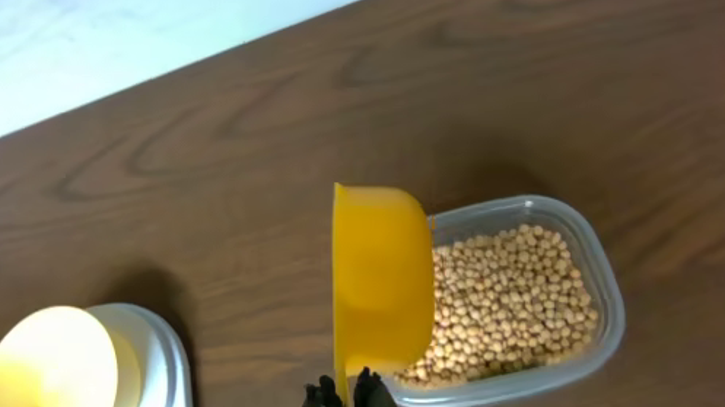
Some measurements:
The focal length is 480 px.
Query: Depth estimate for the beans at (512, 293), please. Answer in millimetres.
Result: 305 mm.
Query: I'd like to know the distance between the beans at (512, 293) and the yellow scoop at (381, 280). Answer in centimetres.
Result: Best guess: 22.6 cm.
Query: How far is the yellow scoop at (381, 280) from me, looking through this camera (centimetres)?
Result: 10.5 cm or so.
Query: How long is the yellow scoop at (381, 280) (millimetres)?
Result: Roughly 47 mm.
